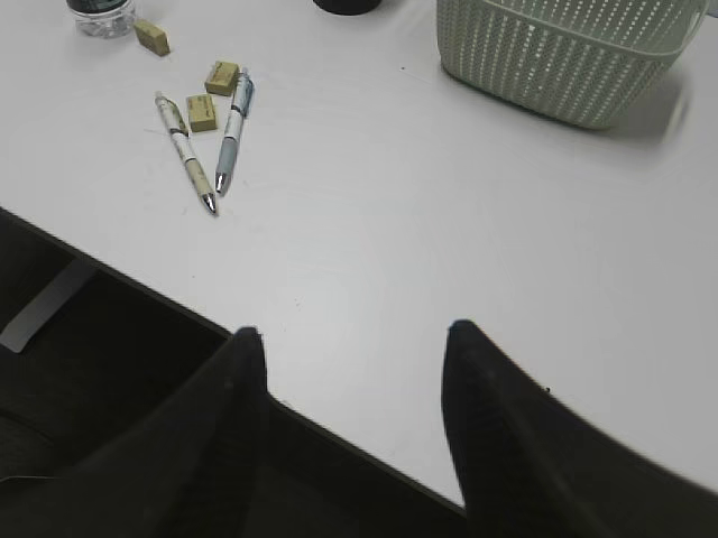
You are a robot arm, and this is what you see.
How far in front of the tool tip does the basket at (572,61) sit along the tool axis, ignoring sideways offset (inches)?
Roughly 13.7 inches.

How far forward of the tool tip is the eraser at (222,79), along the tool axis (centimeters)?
Roughly 40.9 centimeters.

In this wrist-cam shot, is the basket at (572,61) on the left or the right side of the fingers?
Right.

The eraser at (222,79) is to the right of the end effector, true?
No.

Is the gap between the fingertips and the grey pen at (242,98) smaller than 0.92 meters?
Yes.

